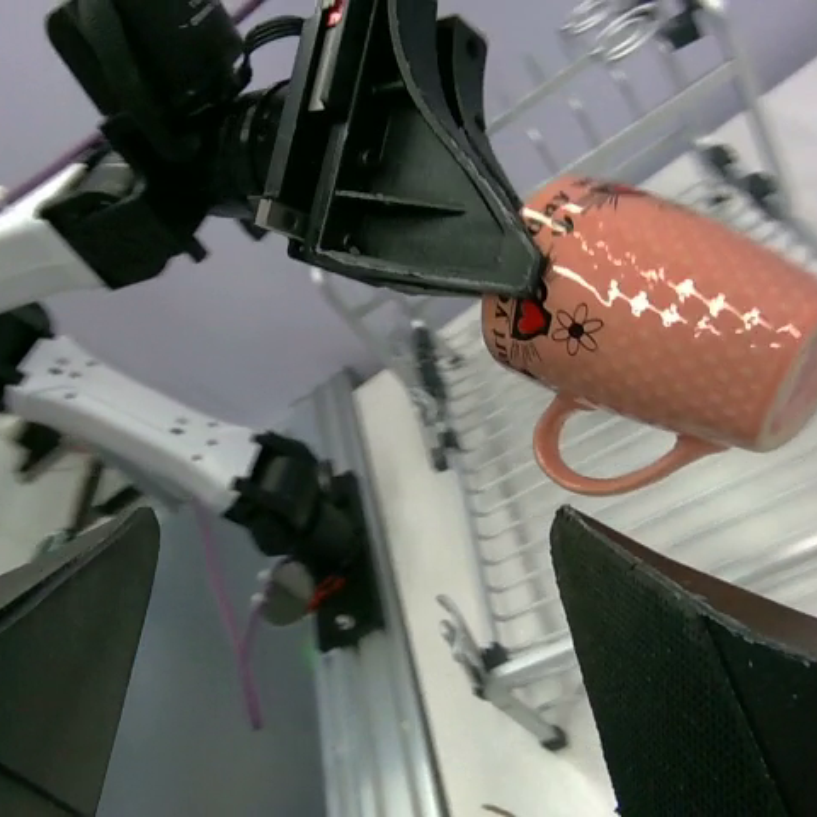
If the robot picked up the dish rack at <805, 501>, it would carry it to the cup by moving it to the left in the frame.
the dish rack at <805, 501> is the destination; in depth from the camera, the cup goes farther
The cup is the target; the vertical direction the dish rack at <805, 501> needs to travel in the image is up.
